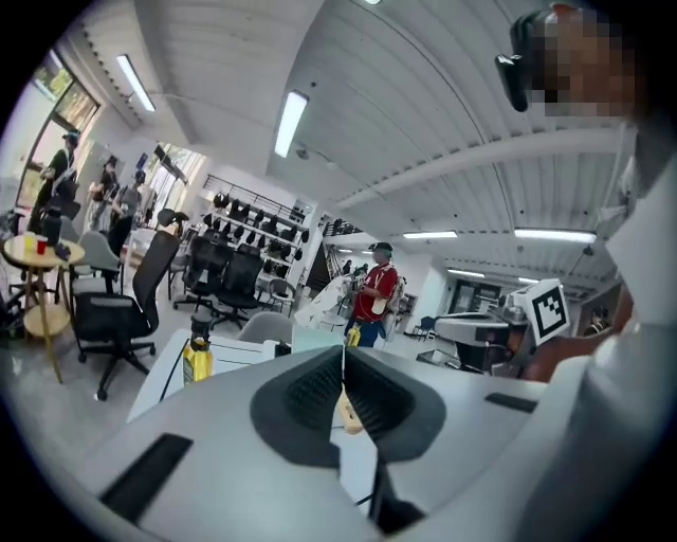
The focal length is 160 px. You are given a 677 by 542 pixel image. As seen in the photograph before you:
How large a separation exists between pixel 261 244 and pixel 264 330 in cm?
239.6

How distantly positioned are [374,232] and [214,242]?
395.7 centimetres

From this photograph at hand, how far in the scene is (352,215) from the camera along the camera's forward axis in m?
4.247

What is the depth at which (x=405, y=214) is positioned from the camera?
3315 mm

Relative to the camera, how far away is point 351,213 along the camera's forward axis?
422.9 centimetres

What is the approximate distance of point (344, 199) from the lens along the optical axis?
360.5 centimetres

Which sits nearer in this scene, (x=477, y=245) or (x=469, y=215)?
(x=469, y=215)

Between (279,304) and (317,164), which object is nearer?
(317,164)

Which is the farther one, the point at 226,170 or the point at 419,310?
the point at 226,170

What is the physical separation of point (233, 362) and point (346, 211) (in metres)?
4.199

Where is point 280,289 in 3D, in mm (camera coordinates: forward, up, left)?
(2948, -382, 1181)

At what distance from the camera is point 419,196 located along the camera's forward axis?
8.243 ft

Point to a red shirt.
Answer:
[376, 297]

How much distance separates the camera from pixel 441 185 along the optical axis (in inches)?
79.34

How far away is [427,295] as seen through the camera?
174.80 inches

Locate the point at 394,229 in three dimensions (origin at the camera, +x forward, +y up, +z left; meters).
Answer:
(4.260, 1.137, -1.453)

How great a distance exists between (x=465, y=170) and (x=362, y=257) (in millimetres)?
4313

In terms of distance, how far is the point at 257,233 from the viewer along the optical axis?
108.57 inches
